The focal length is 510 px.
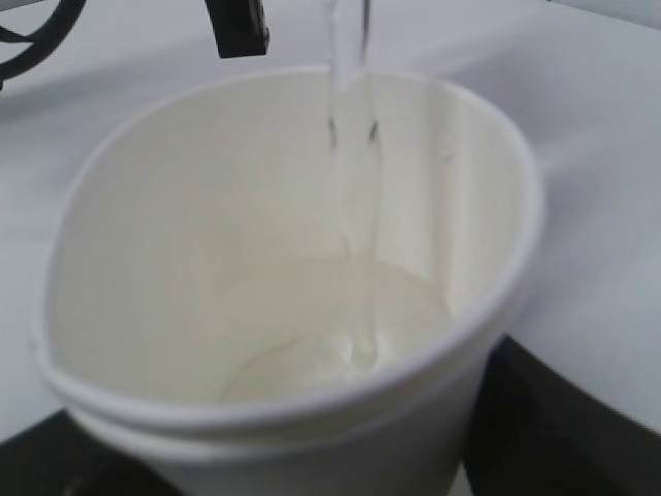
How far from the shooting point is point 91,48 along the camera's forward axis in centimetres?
46.4

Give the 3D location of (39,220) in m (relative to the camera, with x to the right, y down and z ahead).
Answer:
(-0.147, -0.004, 0.256)

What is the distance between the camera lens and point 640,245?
0.196m

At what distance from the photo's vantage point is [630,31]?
0.350m

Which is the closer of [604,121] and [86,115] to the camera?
[604,121]

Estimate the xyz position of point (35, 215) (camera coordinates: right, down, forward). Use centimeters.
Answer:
(-15.1, -0.7, 26.0)

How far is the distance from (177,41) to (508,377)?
17.71 inches

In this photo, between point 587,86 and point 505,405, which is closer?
point 505,405

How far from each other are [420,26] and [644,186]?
0.241 metres

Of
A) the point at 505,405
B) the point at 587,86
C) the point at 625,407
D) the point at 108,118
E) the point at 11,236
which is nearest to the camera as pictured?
the point at 505,405

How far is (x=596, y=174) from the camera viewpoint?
23.4 centimetres

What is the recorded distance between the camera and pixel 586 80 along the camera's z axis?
0.305m

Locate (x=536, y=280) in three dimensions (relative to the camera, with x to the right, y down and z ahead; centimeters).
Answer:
(7.5, 1.9, 18.8)

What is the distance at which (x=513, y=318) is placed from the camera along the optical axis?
0.570ft

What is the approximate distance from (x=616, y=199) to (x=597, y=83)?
11.6cm

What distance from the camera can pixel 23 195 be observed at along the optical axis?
0.908ft

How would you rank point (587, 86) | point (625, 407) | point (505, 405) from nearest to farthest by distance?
point (505, 405)
point (625, 407)
point (587, 86)

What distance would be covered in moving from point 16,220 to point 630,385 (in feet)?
0.904

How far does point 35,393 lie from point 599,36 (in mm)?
384

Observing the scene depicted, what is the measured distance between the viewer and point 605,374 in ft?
0.511

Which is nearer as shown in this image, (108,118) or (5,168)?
(5,168)

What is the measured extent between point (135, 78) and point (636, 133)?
13.40 inches

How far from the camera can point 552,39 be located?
35.5 cm
